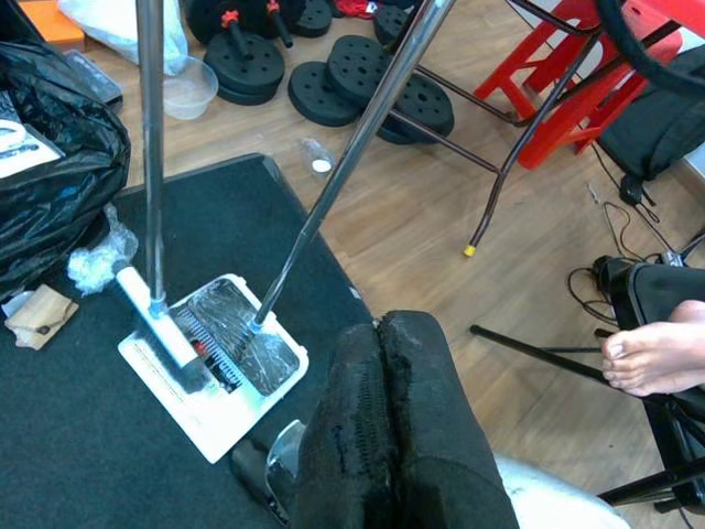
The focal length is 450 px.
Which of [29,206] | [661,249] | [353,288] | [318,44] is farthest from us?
[661,249]

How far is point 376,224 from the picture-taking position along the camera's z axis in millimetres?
1080

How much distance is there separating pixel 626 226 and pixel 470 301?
2.374ft

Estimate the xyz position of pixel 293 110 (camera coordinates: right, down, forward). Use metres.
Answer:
(-0.173, -0.390, 1.124)

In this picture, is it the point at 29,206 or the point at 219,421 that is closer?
the point at 29,206

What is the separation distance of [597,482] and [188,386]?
91.2 cm

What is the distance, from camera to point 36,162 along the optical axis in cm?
67.6

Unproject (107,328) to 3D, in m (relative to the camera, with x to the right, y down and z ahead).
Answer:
(-0.429, 0.109, 0.741)

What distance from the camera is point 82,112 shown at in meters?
0.675

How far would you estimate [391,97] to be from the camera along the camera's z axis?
0.394 m

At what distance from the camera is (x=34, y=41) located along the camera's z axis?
0.659 meters

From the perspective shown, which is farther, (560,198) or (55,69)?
(560,198)

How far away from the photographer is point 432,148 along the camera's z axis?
1.264 metres

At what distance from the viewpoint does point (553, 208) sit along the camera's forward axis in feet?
4.430

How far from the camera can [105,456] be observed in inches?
26.37

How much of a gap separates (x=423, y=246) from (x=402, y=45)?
2.549 feet

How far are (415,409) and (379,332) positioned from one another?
0.022 m
